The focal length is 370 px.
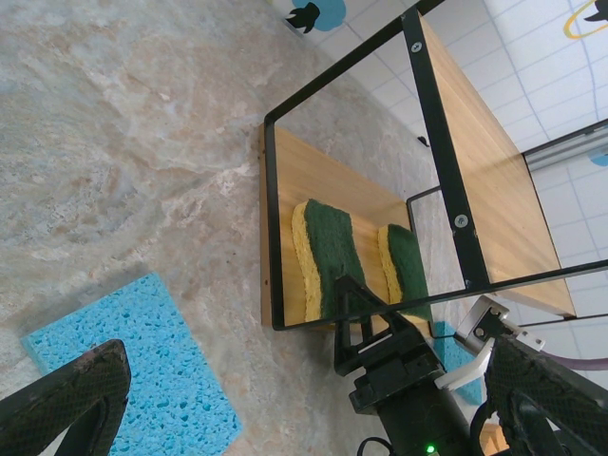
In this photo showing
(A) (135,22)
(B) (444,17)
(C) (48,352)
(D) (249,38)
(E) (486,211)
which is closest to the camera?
(C) (48,352)

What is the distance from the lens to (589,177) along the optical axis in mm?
788

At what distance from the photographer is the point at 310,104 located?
0.460m

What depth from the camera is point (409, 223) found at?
1.802 ft

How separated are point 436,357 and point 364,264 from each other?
0.166 m

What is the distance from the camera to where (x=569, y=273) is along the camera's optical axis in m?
0.169

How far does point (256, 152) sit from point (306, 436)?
25.4 centimetres

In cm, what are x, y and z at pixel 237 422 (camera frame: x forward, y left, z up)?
(24.4, 4.3, -12.7)

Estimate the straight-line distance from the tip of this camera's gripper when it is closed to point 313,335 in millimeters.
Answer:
255

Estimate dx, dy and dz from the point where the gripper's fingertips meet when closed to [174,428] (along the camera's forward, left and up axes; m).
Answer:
(0.117, 0.076, -0.082)

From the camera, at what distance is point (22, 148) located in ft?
0.689

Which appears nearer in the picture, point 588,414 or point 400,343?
point 588,414

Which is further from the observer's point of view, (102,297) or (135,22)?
(135,22)

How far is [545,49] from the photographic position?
0.585 m

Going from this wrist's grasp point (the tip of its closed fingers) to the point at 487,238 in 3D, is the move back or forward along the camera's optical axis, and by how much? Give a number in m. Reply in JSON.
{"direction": "forward", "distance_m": 0.116}

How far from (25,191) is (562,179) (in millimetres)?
963

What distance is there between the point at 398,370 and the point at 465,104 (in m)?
0.204

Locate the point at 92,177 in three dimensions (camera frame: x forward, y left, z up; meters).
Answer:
(0.235, 0.134, 0.033)

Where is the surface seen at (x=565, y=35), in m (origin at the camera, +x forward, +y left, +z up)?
(0.563, -0.401, 0.296)

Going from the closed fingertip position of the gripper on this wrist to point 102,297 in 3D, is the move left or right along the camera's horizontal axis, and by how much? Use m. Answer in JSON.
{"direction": "left", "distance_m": 0.113}

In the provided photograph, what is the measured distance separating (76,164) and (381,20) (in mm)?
470

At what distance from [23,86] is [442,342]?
518mm

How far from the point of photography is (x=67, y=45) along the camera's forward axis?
0.249 metres

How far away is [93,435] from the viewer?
0.267 feet

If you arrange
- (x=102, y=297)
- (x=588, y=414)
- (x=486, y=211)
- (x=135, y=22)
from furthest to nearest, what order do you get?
1. (x=135, y=22)
2. (x=486, y=211)
3. (x=102, y=297)
4. (x=588, y=414)

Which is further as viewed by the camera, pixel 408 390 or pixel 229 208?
pixel 229 208

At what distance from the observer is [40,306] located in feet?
0.638
